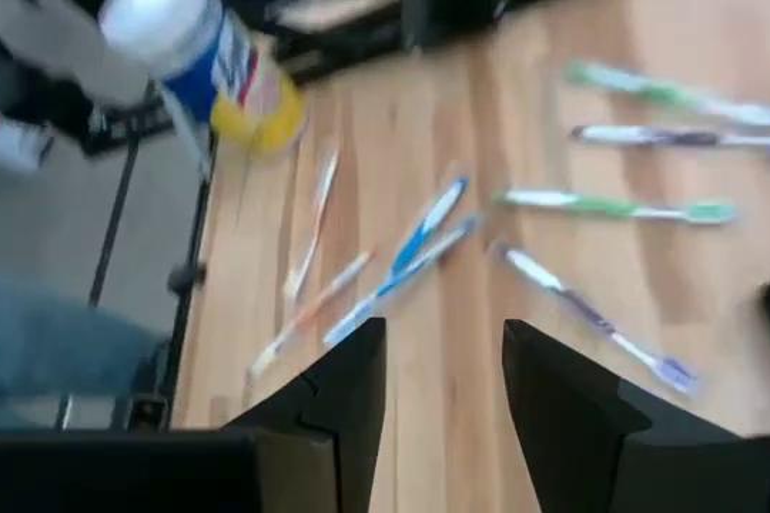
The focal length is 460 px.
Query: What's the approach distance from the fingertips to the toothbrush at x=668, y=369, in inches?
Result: Measured along the approach axis, the fingertips are short of the toothbrush at x=668, y=369 by 7.7 in.
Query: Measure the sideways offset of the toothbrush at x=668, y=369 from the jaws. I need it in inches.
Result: The left/right displacement of the toothbrush at x=668, y=369 relative to the tool tip is 7.4 in to the right.
